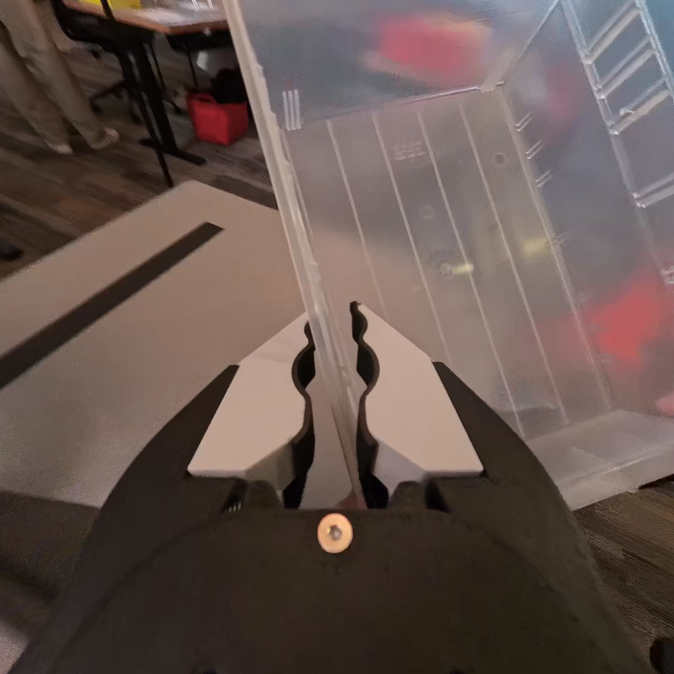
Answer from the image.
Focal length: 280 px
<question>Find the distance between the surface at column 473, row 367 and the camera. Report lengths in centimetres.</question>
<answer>19.9 centimetres</answer>
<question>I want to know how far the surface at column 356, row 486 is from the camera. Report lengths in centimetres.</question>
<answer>11.2 centimetres</answer>
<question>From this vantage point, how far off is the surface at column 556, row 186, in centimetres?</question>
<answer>20.0 centimetres</answer>
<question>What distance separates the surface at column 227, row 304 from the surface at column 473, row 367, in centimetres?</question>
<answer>39.4 centimetres</answer>
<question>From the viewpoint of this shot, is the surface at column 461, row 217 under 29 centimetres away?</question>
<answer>yep</answer>
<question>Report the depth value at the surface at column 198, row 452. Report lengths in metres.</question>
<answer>0.066 metres</answer>
